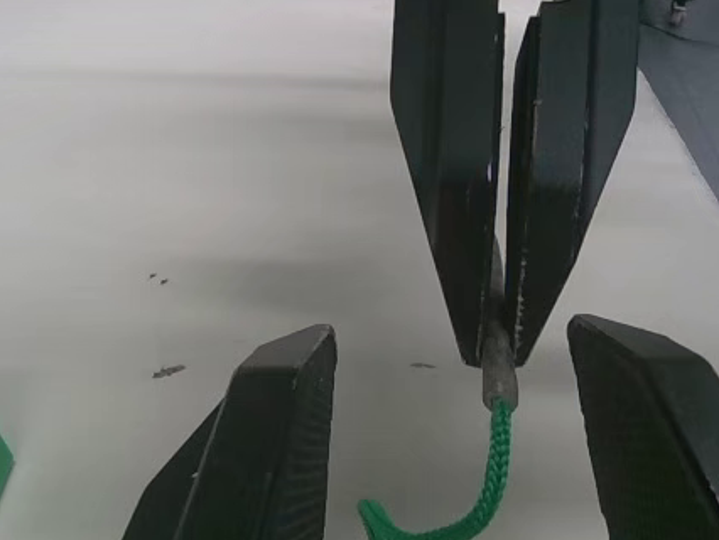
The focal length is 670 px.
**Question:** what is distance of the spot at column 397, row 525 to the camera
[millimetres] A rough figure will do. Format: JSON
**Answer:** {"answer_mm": 131}

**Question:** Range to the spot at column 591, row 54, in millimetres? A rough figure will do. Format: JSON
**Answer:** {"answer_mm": 90}

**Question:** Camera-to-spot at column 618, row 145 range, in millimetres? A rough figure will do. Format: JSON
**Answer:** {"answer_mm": 91}

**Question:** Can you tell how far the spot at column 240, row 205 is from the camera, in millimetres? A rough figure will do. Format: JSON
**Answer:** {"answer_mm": 216}

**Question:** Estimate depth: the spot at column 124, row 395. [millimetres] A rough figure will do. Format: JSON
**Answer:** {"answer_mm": 160}

